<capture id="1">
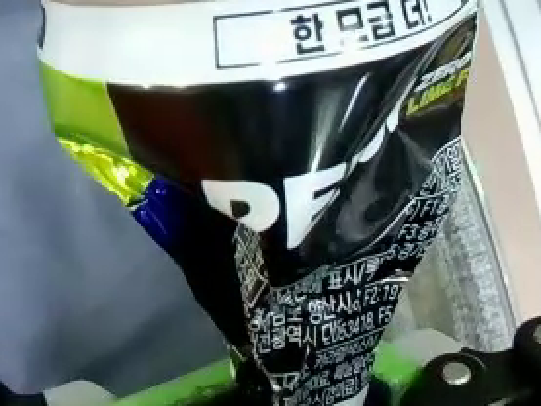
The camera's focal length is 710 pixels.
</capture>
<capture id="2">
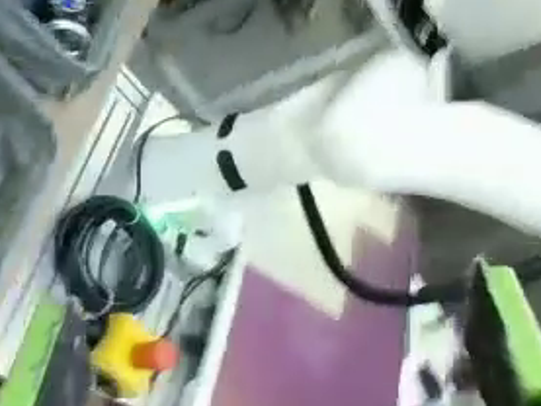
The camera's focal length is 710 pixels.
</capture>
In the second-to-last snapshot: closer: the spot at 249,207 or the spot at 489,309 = the spot at 249,207
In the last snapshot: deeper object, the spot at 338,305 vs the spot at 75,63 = the spot at 338,305
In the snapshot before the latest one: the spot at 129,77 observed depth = 7.9 cm
